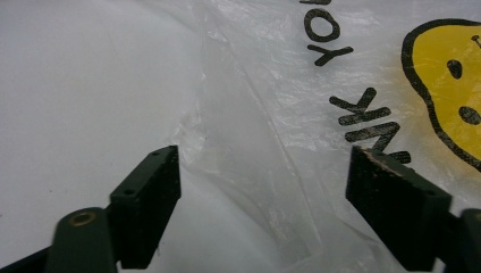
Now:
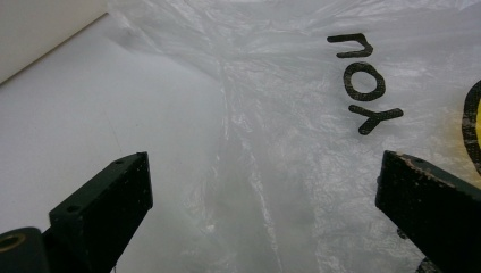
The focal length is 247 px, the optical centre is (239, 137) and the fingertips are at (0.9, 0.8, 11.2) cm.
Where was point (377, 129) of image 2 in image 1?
[330, 62]
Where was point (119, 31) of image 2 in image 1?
out of view
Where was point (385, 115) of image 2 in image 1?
[338, 52]
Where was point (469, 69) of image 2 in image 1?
[408, 19]
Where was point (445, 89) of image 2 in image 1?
[388, 33]
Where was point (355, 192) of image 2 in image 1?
[310, 109]
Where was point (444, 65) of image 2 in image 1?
[389, 16]
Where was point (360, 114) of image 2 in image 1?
[317, 51]
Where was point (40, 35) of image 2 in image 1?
out of view
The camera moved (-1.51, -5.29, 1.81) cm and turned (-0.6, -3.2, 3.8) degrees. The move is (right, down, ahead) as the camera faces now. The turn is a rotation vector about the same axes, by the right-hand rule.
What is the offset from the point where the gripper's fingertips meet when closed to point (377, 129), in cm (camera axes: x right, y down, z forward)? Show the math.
Match in image 1: (330, 62)
Lens distortion: small
Without the rotation = (330, 62) rotated by (0.6, 3.2, -3.8) degrees = (341, 51)
Disparity in y = 51 - 129 = -78 px
Pixels from centre = 51 - 137 = -86 px
Depth = (focal length * move down - pixels from centre * move ahead) / disparity = (247 * (-5.29) - (-86) * 1.81) / (-78) = (-1306.63 - (-155.66)) / (-78) = -1150.97 / (-78) = 14.8 cm
Right of the camera = (x - centre x) * depth / focal length = (377 - 239) * 14.8 / 247 = 8.3 cm
Down from the camera = (y - centre y) * depth / focal length = (129 - 137) * 14.8 / 247 = -0.5 cm
From the fingertips = (right, down, depth) - fingertips = (8.3, -0.5, 14.8) - (0.9, 0.8, 11.2) = (7.4, -1.3, 3.6) cm
Between the fingers? no
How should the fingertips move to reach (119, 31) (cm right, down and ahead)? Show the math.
Match in image 1: out of view, so can't triangulate
Estimated depth ≈ 21.1 cm
Right of the camera ≈ -10.4 cm
Down from the camera ≈ -9.1 cm
From the fingertips = (right, down, depth) - fingertips = (-10.4, -9.1, 21.1) - (0.9, 0.8, 11.2) = (-11.3, -9.9, 9.9) cm
Between the fingers? no
